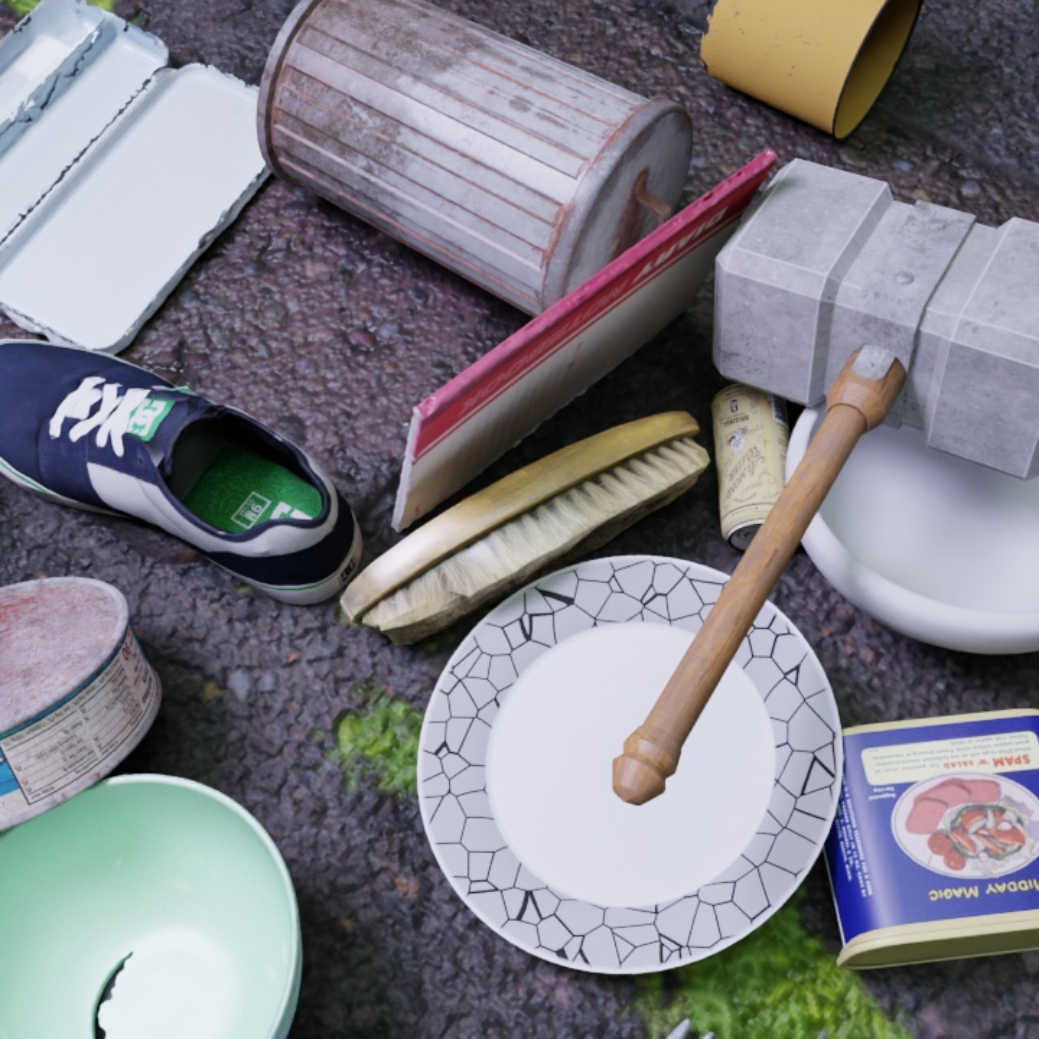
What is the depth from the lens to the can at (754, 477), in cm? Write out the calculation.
Opposite edges: (735, 384), (744, 551)
True size across the view ≈ 8.4 cm
Size in the image = sqrt((744 - 735)^2 + (551 - 384)^2) = 167 px
Focal length ≈ 1320 px
Depth = focal length * true size / size in the image = 1320 * 8.4 / 167 = 66.4 cm
